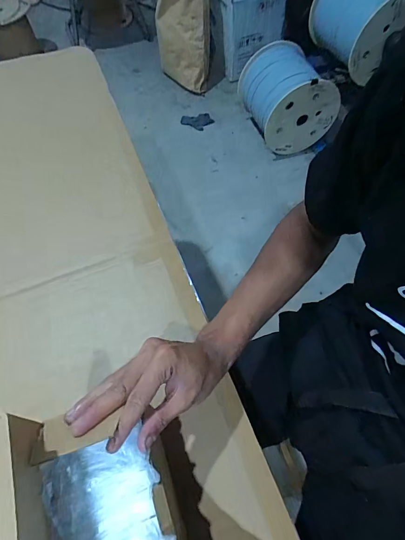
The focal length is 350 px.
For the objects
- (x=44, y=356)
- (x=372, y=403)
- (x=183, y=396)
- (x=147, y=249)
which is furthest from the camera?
(x=147, y=249)

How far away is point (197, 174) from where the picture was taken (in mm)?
1560

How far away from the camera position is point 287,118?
4.796 ft

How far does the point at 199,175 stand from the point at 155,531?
1433 mm

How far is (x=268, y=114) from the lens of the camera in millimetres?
1437

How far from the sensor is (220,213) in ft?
4.77

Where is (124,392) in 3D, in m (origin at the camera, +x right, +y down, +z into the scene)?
(-0.072, 0.114, 0.321)

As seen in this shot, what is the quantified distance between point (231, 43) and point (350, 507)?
1990 millimetres

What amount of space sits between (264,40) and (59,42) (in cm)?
123.8

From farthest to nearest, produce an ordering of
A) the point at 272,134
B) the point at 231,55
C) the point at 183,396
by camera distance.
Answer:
1. the point at 231,55
2. the point at 272,134
3. the point at 183,396

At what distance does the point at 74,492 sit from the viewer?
0.985 ft

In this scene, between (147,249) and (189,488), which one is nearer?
(189,488)

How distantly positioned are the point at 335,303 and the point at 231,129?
145.8 centimetres

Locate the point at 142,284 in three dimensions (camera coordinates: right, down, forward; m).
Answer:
(-0.090, 0.021, 0.515)

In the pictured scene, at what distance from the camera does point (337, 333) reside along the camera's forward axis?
1.538 ft

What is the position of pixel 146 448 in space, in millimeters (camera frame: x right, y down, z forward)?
(-49, 157, 303)

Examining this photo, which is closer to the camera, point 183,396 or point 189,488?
point 183,396

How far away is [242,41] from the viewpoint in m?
1.79

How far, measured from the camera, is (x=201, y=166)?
1585mm

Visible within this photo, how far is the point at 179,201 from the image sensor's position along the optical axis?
1.48 meters

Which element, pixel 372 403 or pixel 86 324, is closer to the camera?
pixel 372 403

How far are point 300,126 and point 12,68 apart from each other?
1140 millimetres

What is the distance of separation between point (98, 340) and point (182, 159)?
1.27m
